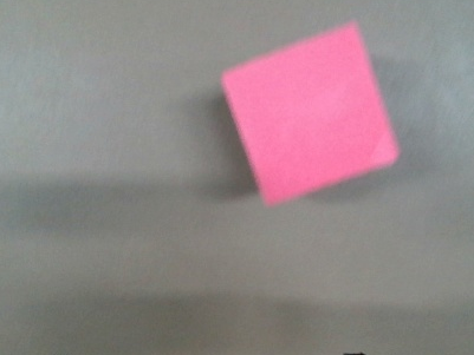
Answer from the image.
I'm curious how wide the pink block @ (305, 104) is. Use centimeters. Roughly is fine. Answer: 6
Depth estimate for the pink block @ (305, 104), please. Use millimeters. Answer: 192
